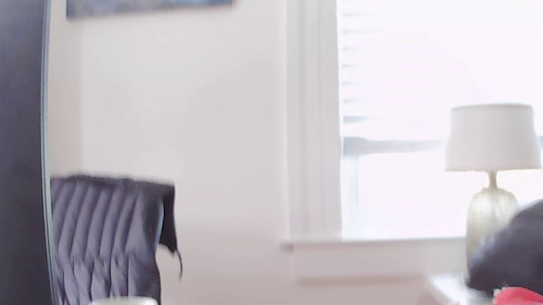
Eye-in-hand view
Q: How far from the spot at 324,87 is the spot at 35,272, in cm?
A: roughly 96.7 centimeters
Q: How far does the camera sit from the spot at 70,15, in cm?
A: roughly 154.7 centimeters
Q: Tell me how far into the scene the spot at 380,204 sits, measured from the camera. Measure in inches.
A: roughly 58.7 inches
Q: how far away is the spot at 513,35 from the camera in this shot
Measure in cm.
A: roughly 147.0 centimeters
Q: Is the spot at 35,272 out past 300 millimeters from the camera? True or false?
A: true
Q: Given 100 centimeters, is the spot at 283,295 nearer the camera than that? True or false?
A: false
